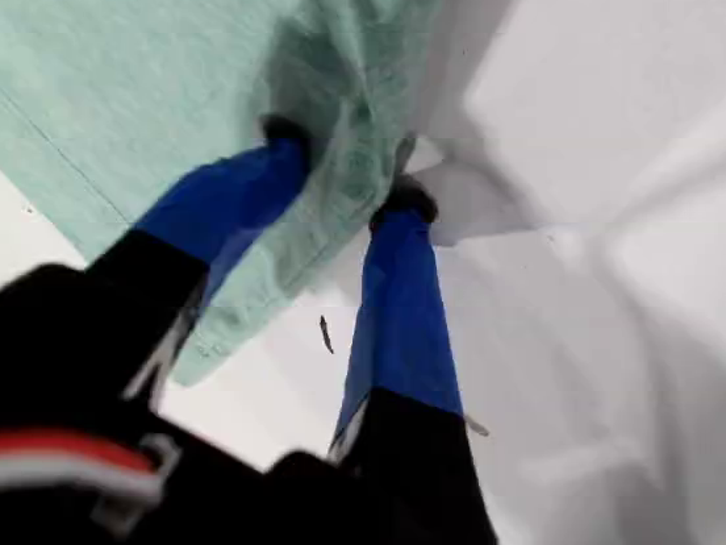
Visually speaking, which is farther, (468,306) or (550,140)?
(468,306)

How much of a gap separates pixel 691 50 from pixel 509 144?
41 millimetres

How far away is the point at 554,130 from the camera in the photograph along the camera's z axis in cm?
14.2

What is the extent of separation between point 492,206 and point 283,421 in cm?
12.3

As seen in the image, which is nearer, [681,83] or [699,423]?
[681,83]

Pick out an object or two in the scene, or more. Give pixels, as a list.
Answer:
- shirt (129, 67)

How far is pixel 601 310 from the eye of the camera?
0.514 feet

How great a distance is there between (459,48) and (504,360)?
0.271ft

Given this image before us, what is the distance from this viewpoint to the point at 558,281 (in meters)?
0.16

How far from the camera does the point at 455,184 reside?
0.525 feet

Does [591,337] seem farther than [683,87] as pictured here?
Yes

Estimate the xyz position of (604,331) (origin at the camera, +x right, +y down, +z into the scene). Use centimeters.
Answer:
(6.0, 1.4, 15.9)

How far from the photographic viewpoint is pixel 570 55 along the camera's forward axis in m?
0.13

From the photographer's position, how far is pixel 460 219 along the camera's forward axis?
0.536ft

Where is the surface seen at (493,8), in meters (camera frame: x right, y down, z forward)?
(0.028, -0.056, 0.137)

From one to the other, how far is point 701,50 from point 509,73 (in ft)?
0.12

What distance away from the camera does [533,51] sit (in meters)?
0.14

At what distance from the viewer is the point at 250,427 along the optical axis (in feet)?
0.81
